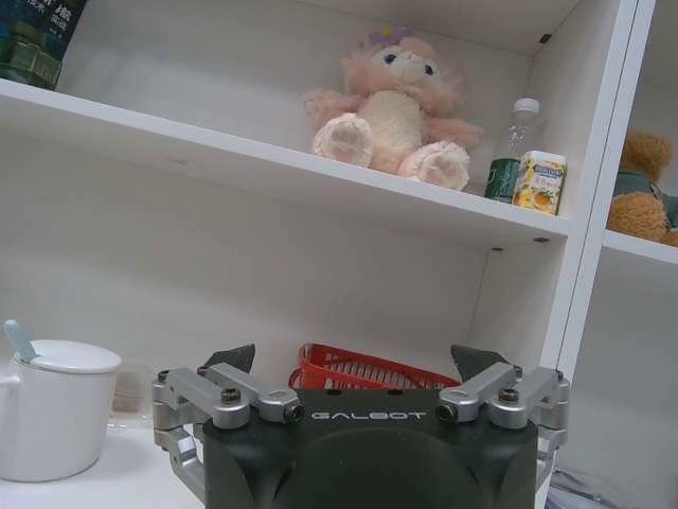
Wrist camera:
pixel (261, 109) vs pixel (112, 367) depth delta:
32.1cm.
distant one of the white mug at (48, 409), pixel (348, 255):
Pixel (348, 255).
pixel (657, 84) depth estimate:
68.4cm.
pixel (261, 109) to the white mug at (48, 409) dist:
53.0cm.
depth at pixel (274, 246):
68.5cm.
